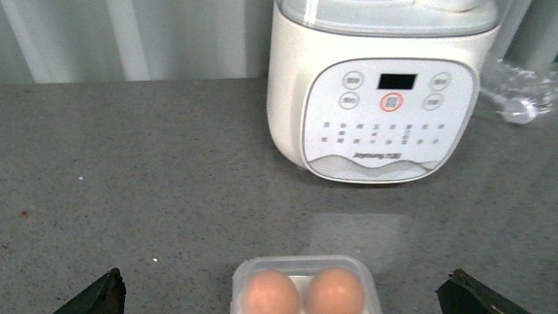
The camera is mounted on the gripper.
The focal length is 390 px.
how far is the white cooking machine at pixel (x=376, y=80) in front of gripper along the direction its pointing
Reply in plain English. -> Depth-wise, along the approach, the white cooking machine at pixel (x=376, y=80) lies in front of the fingers by 10 inches.
Is the white cooking machine at pixel (x=376, y=80) to your left, gripper-wise? Write 1 for yes and 0 for no. -> 0
